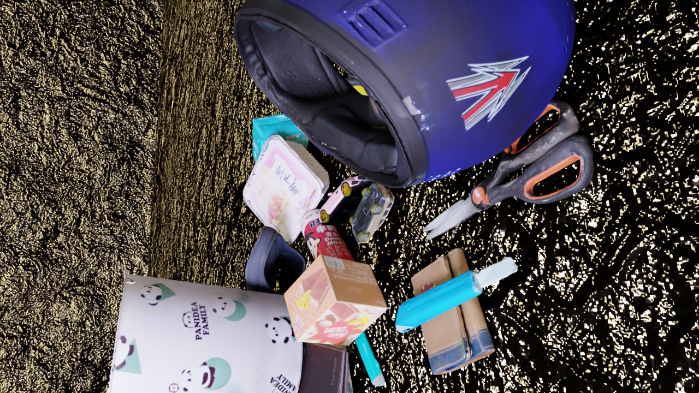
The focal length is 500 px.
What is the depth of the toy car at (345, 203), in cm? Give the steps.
Opposite edges: (358, 175), (328, 225)
True span: about 8.5 cm
Span in the image = sqrt((358 - 328)^2 + (225 - 175)^2) = 58 px
Distance from the camera = focal length * true span / span in the image = 500 * 8.5 / 58 = 73.3 cm
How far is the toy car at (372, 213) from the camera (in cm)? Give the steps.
Opposite edges: (384, 186), (357, 241)
True span: about 8.6 cm
Span in the image = sqrt((384 - 357)^2 + (241 - 186)^2) = 61 px
Distance from the camera = focal length * true span / span in the image = 500 * 8.6 / 61 = 70.5 cm
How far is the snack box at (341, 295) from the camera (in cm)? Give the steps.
Opposite edges: (285, 300), (385, 300)
True span: about 13.7 cm
Span in the image = 385 - 285 = 100 px
Distance from the camera = focal length * true span / span in the image = 500 * 13.7 / 100 = 68.5 cm
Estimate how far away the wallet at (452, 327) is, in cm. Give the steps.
Opposite edges: (432, 263), (465, 366)
True span: about 11.8 cm
Span in the image = sqrt((465 - 432)^2 + (366 - 263)^2) = 108 px
Distance from the camera = focal length * true span / span in the image = 500 * 11.8 / 108 = 54.6 cm
